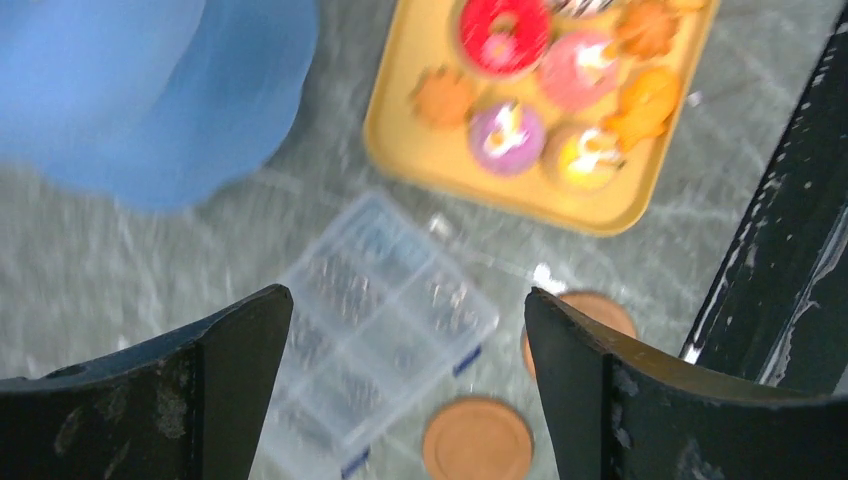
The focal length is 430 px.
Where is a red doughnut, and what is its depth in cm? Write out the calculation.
Position in the image: (528, 35)
Edge pixels: (459, 38), (548, 38)
Size in the image = 548 − 459 = 89 px
Physical size ≈ 6.1 cm
Depth = focal length × physical size ÷ size in the image = 430 × 6.1 ÷ 89 = 29.5 cm
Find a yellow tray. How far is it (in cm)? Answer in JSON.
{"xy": [422, 154], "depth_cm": 33.5}
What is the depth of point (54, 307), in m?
0.36
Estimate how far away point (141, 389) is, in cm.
7.1
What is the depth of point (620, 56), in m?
0.32
